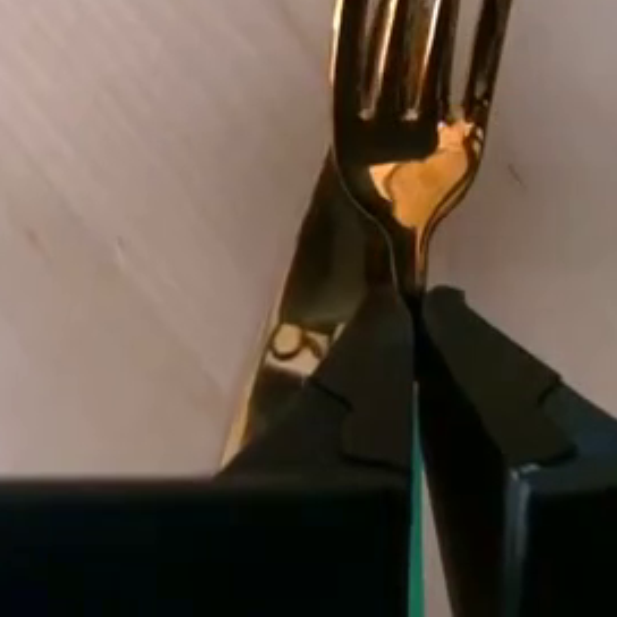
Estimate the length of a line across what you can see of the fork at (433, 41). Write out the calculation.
Actual span ~ 2.5 cm
Endpoints: (334, 22), (499, 54)
Span in the image = sqrt((499 - 334)**2 + (54 - 22)**2) = 168 px
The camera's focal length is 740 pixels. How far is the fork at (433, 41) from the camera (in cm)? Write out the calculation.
Depth = focal length * actual span / span in the image = 740 * 2.5 / 168 = 11.0 cm
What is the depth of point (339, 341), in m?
0.086
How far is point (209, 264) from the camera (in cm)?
12.1
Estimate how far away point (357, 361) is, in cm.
8.0
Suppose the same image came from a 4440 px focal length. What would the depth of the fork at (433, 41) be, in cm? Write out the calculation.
Depth = focal length * actual span / span in the image = 4440 * 2.5 / 168 = 66.1 cm
